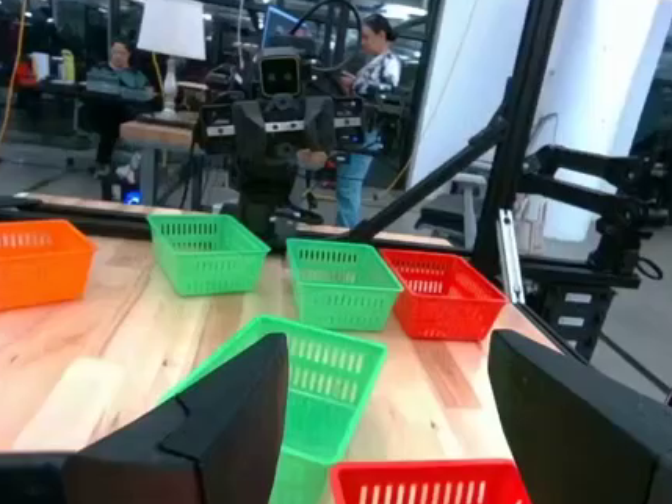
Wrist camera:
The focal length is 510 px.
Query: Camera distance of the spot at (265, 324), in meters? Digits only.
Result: 0.42
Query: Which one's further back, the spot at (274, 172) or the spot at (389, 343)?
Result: spot at (274, 172)
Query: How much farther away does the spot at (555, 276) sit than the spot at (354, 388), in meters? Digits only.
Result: 0.44
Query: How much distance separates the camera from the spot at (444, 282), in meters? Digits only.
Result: 0.69
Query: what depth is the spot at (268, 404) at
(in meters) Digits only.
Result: 0.09
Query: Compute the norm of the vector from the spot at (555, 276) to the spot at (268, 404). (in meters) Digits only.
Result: 0.85
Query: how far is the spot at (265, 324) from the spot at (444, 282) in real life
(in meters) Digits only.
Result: 0.33
